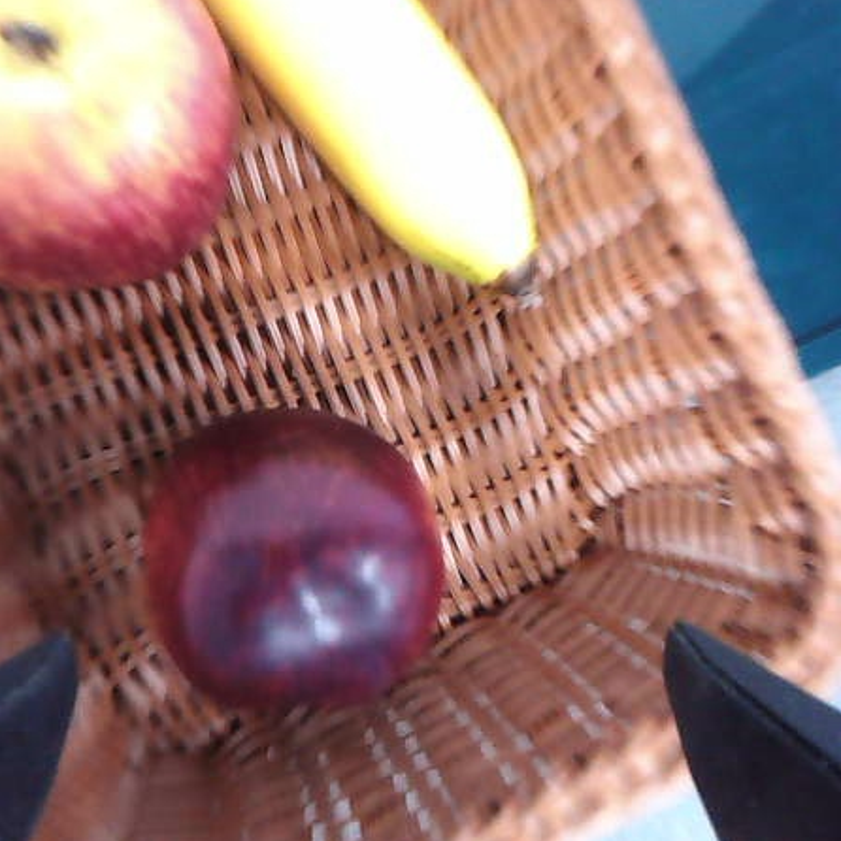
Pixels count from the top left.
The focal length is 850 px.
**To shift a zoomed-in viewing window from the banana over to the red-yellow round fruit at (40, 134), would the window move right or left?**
Left.

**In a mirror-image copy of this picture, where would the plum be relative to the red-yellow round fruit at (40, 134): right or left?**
Left.

